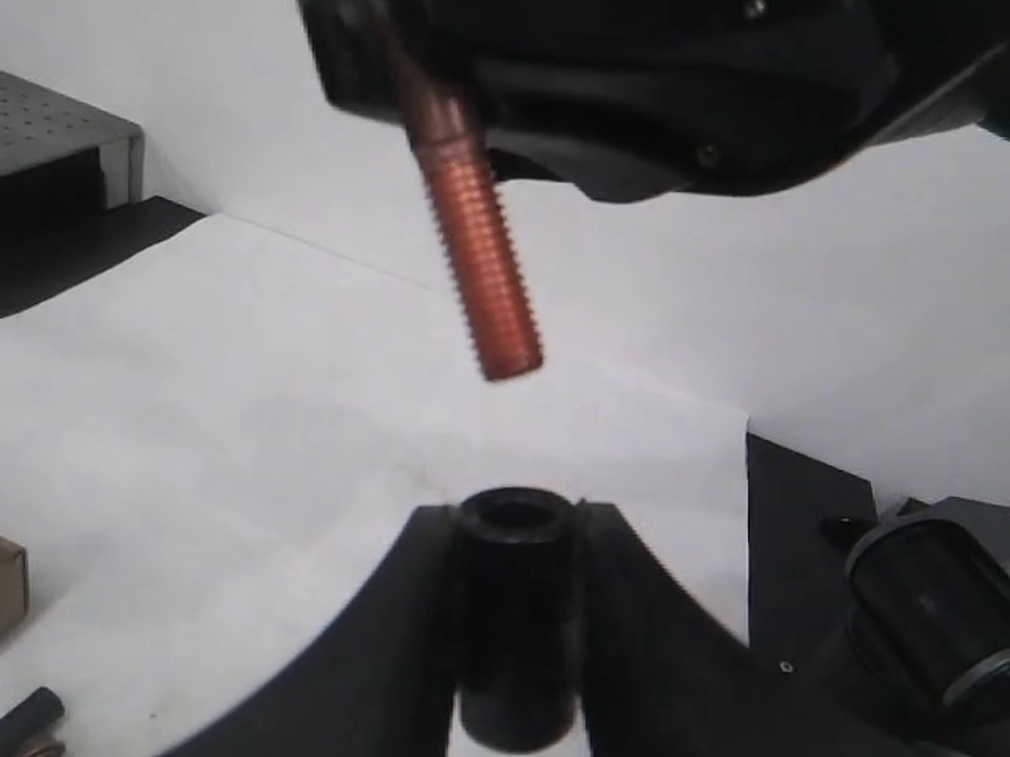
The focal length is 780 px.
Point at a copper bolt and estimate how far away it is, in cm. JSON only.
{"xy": [472, 237], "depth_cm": 10.3}
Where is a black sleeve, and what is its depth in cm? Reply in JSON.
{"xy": [512, 633], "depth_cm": 10.3}
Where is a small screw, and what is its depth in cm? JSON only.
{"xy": [706, 155], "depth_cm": 14.0}
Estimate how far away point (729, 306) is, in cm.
69.9
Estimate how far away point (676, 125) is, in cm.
13.1
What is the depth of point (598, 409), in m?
0.70
